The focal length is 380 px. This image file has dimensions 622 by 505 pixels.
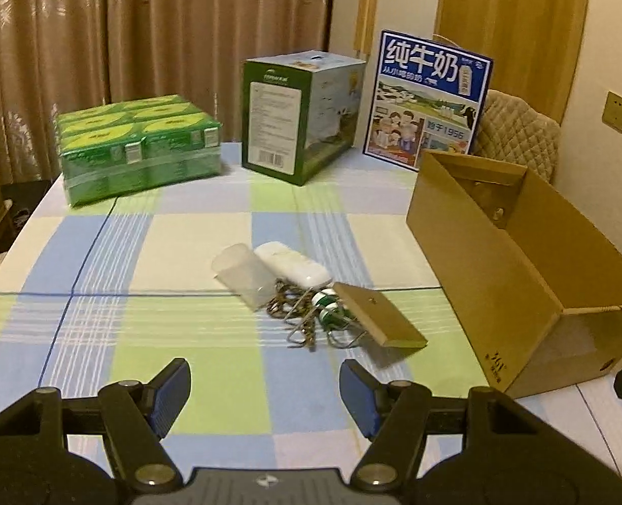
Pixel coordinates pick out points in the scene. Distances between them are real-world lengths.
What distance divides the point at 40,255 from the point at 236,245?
0.273 meters

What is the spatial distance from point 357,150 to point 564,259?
1.651ft

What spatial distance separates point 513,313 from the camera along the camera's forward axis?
0.327 metres

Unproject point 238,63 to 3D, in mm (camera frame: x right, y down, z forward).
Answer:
(-272, -765, 1369)

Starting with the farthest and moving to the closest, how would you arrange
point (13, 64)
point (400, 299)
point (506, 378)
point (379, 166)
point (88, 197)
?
point (13, 64)
point (379, 166)
point (88, 197)
point (400, 299)
point (506, 378)

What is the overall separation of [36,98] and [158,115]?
1162 millimetres

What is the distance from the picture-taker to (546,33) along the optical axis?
0.726 meters

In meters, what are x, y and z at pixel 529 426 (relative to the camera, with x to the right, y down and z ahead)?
(0.053, 0.039, 0.072)

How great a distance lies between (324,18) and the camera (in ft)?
4.303

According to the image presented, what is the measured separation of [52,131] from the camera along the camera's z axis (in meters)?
1.302

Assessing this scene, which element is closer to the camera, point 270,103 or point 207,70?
point 270,103

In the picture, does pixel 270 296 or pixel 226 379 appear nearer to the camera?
pixel 226 379

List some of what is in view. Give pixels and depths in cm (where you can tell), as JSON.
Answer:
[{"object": "blue milk carton", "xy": [426, 99], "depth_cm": 68.5}, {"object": "small green bottle", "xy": [330, 309], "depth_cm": 38.3}, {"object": "clear plastic cup", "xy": [240, 271]}, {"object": "flat brown box", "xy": [378, 314], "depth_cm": 37.5}, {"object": "green carton", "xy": [302, 114], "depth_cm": 57.2}, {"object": "white case", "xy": [290, 264], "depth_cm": 42.8}]

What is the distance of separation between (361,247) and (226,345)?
24.6 centimetres

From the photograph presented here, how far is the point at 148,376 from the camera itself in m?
0.312

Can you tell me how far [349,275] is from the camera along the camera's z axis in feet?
1.559

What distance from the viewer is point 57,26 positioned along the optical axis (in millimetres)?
1049

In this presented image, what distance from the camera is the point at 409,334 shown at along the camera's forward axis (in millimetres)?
376
